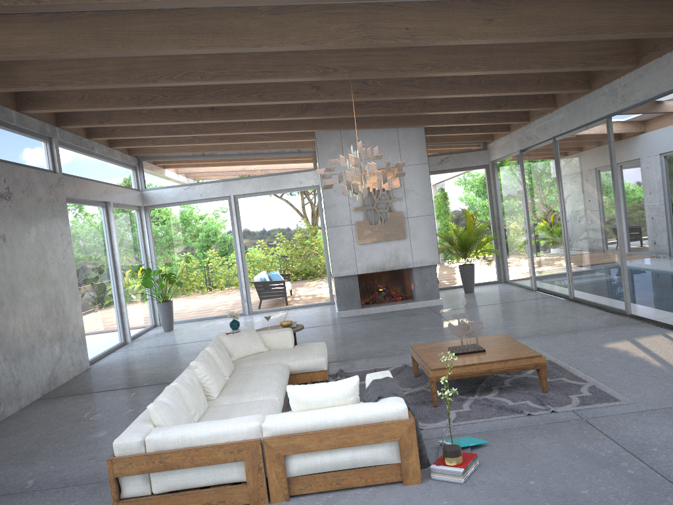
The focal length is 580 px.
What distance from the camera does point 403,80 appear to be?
791 centimetres

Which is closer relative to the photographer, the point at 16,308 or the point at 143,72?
the point at 143,72

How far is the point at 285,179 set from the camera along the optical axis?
1294cm

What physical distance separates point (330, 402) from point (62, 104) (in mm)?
6108

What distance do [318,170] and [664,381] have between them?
3.60m

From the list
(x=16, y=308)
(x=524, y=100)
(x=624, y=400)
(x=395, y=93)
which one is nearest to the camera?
(x=624, y=400)

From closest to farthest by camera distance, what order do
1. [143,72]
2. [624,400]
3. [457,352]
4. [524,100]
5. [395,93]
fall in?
[624,400]
[457,352]
[143,72]
[395,93]
[524,100]

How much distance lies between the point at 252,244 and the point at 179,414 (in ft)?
29.7

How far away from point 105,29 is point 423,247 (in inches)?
275

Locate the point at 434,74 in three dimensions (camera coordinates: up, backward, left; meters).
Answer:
(2.08, -6.81, -1.15)

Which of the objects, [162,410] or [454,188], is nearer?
[162,410]

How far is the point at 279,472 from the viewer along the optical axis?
370cm

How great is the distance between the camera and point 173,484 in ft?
12.2

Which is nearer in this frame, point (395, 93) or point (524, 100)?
point (395, 93)

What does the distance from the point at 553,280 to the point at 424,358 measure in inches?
233

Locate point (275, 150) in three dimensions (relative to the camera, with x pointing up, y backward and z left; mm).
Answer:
(2261, -12976, 1368)

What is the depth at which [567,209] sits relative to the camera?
961 centimetres

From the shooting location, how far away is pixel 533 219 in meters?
11.2

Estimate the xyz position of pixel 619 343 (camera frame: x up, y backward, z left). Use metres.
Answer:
(-1.03, -6.60, -3.20)

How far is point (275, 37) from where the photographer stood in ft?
18.1

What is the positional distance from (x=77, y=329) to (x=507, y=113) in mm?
7955

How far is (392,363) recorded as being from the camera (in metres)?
6.95

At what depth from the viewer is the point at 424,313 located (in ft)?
33.6
